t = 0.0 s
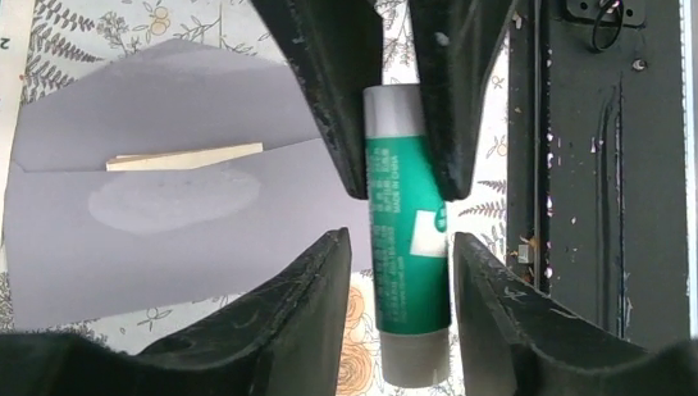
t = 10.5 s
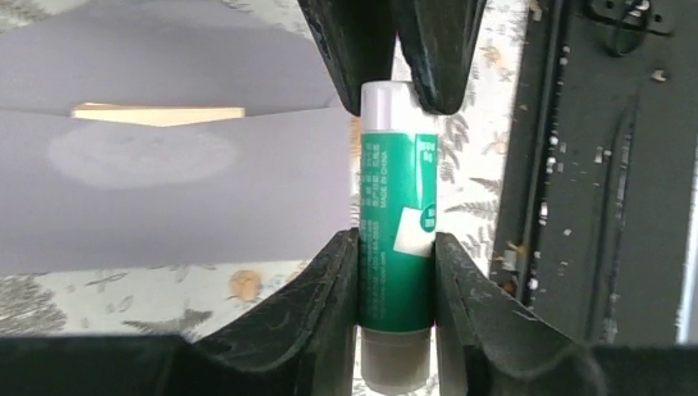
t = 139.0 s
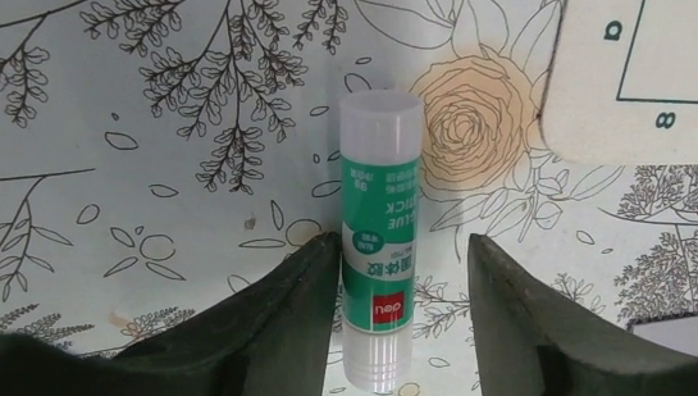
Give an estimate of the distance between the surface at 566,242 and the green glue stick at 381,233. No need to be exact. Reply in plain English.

The distance separating the surface at 566,242 and the green glue stick at 381,233 is roughly 7 centimetres.

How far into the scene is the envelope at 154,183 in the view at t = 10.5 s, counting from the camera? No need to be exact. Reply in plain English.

The distance from the camera to the envelope at 154,183 in the view at t = 10.5 s is 34 centimetres.

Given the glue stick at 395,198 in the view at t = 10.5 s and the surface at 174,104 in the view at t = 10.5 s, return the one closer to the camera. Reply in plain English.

In the depth comparison of the glue stick at 395,198 in the view at t = 10.5 s and the surface at 174,104 in the view at t = 10.5 s, the closer one is the glue stick at 395,198 in the view at t = 10.5 s.

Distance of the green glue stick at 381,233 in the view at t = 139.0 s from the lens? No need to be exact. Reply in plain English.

The green glue stick at 381,233 in the view at t = 139.0 s appears at a camera distance of 13 centimetres.

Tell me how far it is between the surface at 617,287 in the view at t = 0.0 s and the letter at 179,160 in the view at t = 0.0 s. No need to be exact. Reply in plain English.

The straight-line distance between the surface at 617,287 in the view at t = 0.0 s and the letter at 179,160 in the view at t = 0.0 s is 32 centimetres.

